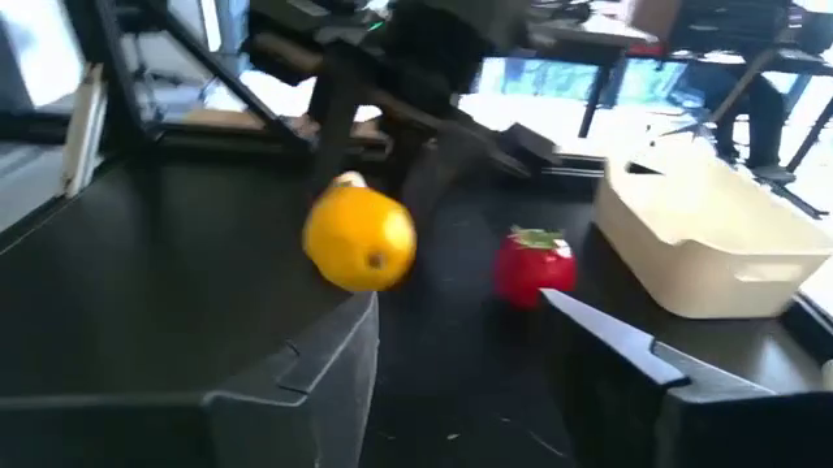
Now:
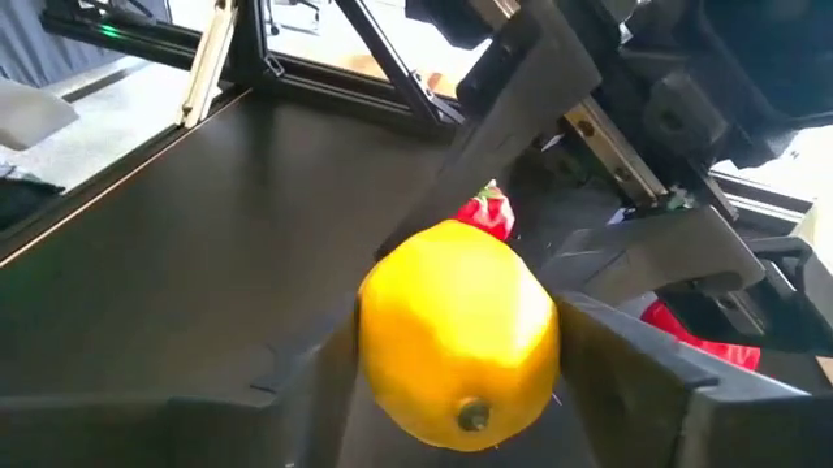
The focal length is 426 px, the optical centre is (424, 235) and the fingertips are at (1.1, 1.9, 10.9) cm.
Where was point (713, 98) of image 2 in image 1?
[427, 66]
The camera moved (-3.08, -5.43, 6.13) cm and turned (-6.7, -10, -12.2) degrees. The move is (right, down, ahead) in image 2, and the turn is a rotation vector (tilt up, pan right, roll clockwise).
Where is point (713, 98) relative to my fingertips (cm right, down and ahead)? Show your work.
Match in image 1: (427, 66)
Lens distortion: small
With the camera's turn undone = (427, 66) rotated by (6.7, 10, 12.2) degrees = (549, 14)
Parallax in x = 549 − 713 = -164 px
Pixels from centre = 549 − 424 = 125 px
Depth = (focal length × move right − pixels from centre × move ahead) / parallax = (426 × (-3.08) − 125 × 6.13) / (-164) = (-1312.08 − 766.25) / (-164) = -2078.33 / (-164) = 12.7 cm
Right of the camera ≈ 8.8 cm
Down from the camera ≈ -4.1 cm
Offset = (right, down, depth) − fingertips = (8.8, -4.1, 12.7) − (1.1, 1.9, 10.9) = (7.7, -6.0, 1.8) cm
Between the fingers? no
